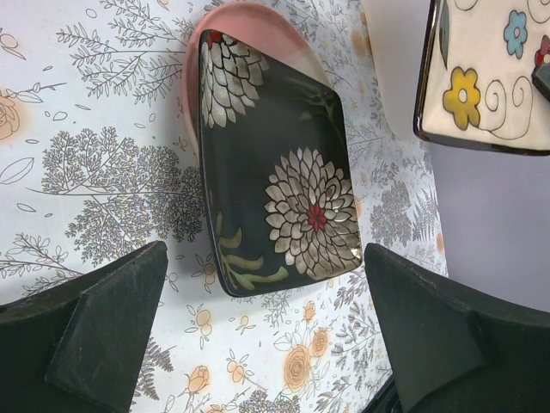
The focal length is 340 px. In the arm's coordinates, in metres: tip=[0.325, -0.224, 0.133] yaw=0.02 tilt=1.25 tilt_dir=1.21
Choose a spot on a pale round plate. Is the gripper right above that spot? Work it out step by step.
Pale round plate: at (253, 23)
Spot straight below the gripper: (141, 258)
Error right in the picture ≈ 0.079 m
Error up in the picture ≈ 0.219 m
Picture right, in the arm's axes = (cos(yaw), sin(yaw)) = (cos(0.02), sin(0.02)) = (1.000, 0.020)
Picture up, in the arm's axes = (-sin(yaw), cos(yaw)) = (-0.020, 1.000)
Move = error right × picture right + error up × picture up = 0.079 × (1.000, 0.020) + 0.219 × (-0.020, 1.000) = (0.075, 0.221) m
Goal = tip + move = (0.325, -0.224) + (0.075, 0.221) = (0.400, -0.003) m
Distance to move = √(0.075² + 0.221²) = 0.233 m
Lined up (within 0.02 m)? 0.233 ≥ 0.02, so no
